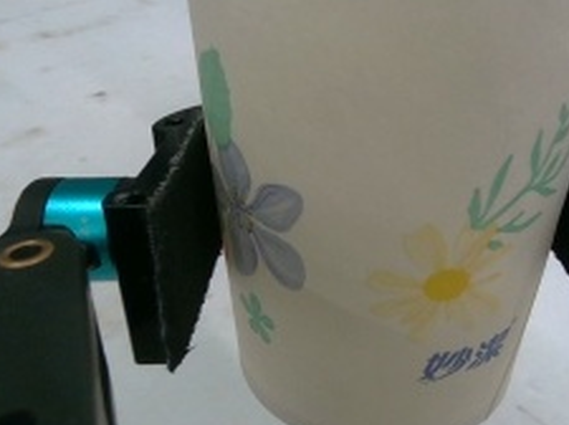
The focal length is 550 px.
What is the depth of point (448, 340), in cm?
7.3
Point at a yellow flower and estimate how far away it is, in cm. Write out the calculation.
Location: (441, 294)
Endpoints: (370, 281), (484, 285)
Apparent size = sqrt((484 - 370)^2 + (285 - 281)^2) = 114 px
Real size ≈ 1.5 cm
Distance = focal length * real size / apparent size = 550 * 1.5 / 114 = 7.2 cm
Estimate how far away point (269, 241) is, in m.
0.071
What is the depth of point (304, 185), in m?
0.064
